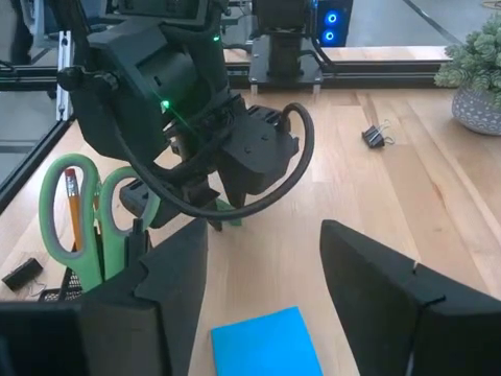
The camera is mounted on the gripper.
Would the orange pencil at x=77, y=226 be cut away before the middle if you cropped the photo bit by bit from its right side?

No

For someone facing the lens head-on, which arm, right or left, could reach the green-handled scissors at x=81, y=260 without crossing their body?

Right

